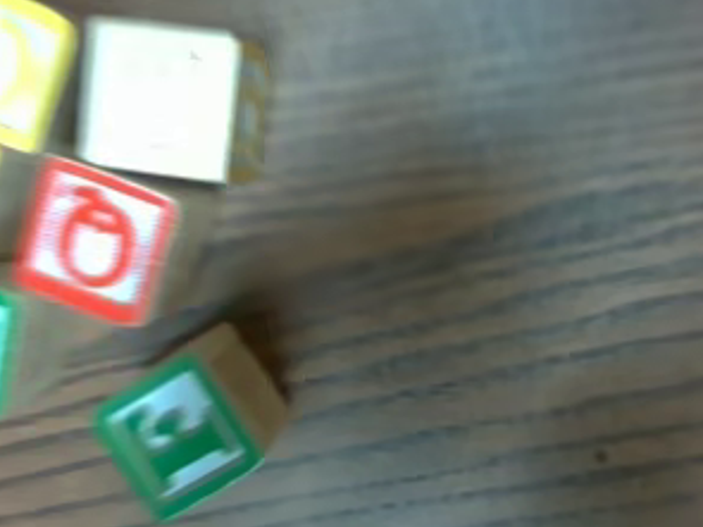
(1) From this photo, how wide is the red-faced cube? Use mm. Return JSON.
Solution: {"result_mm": 37}
